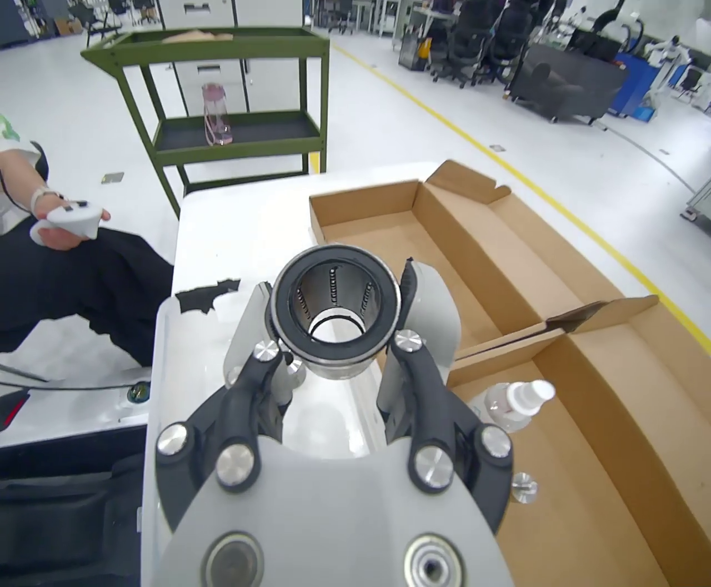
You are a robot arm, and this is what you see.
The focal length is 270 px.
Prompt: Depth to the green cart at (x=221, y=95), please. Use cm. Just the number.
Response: 98.2

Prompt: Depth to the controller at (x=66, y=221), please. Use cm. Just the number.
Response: 34.7

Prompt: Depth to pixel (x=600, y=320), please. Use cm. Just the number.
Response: 30.4

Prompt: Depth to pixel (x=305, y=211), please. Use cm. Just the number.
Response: 52.0

